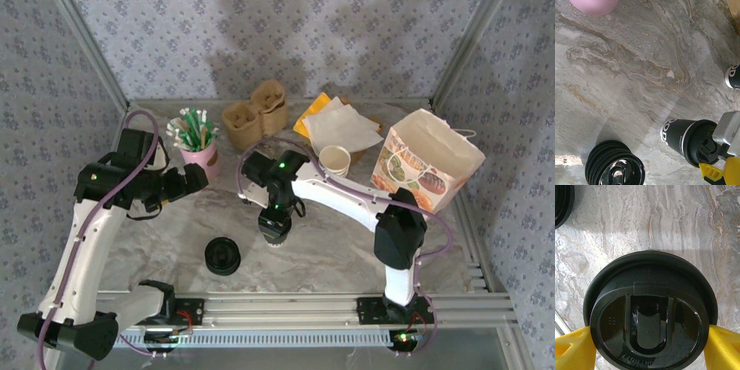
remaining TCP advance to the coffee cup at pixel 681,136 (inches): 7.3
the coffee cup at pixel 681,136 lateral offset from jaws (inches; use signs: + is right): 3.1
